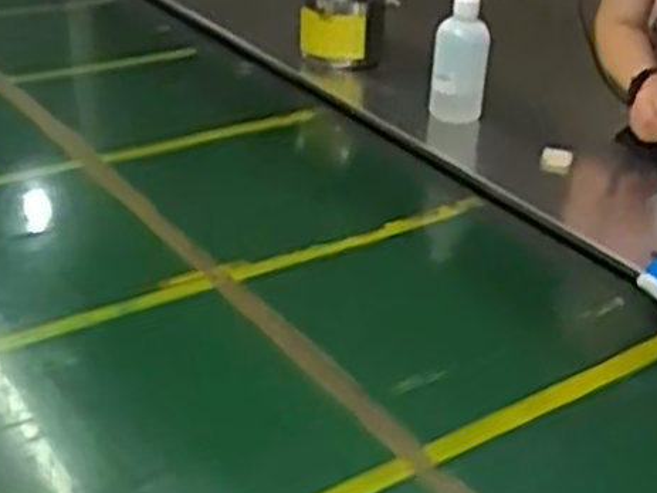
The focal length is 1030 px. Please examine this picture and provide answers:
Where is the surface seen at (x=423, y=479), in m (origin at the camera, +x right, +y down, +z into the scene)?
(0.078, 0.192, 0.839)

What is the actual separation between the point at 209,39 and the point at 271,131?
0.927 feet

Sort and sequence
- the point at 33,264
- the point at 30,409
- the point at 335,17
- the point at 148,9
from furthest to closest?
the point at 148,9, the point at 335,17, the point at 33,264, the point at 30,409

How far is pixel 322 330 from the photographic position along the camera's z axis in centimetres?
112.3

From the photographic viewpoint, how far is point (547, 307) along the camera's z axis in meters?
1.20

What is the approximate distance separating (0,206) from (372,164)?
0.56m

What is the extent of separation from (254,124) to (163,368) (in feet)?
1.91

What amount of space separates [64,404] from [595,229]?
83.0 centimetres

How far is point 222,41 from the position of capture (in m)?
1.69

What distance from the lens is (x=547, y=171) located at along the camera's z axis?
134.8 cm

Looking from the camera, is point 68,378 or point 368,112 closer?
point 68,378

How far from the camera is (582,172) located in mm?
1467

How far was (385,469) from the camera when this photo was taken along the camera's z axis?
0.85m

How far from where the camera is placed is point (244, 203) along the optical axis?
5.118 feet

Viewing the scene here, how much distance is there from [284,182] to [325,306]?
0.45m

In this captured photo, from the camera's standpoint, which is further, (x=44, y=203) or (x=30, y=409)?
(x=44, y=203)

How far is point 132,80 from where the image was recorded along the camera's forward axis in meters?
1.63

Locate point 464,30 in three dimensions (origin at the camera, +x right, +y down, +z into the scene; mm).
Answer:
(183, -289, 1376)

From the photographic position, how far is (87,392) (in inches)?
37.18

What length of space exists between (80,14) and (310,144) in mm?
589

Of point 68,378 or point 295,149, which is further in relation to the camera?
point 295,149

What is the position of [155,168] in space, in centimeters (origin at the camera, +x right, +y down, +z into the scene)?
(-24.2, -10.9, 147.7)

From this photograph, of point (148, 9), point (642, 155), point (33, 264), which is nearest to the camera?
point (33, 264)
